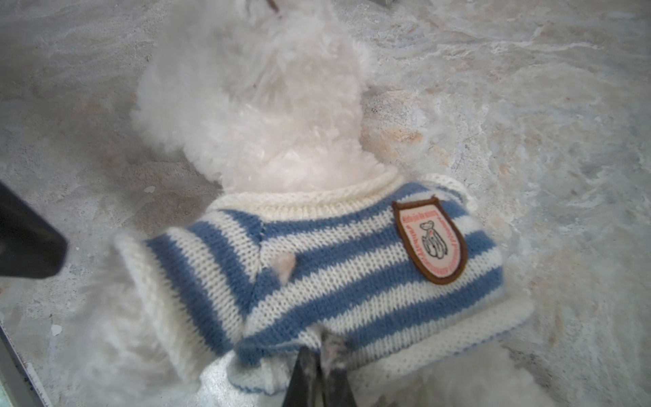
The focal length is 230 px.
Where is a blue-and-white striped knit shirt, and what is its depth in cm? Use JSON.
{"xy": [218, 301], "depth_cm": 7.7}
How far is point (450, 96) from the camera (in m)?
0.229
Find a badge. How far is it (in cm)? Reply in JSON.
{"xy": [432, 239], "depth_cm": 9.8}
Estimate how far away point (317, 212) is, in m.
0.094
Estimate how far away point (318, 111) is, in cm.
10.4
